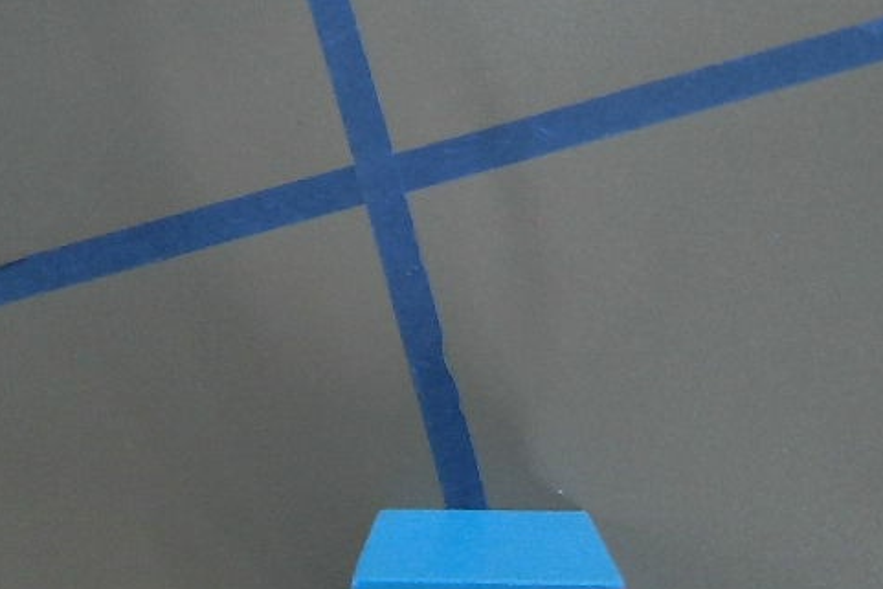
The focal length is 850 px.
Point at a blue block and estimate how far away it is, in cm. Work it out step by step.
Location: (419, 549)
Opposite edges: (362, 553), (608, 553)
Size in pixels = 608 − 362 = 246 px
Actual size ≈ 4.9 cm
Depth = focal length × actual size ÷ size in pixels = 850 × 4.9 ÷ 246 = 16.9 cm
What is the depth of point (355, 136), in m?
0.210
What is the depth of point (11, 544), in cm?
21.1
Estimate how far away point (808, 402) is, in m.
0.203
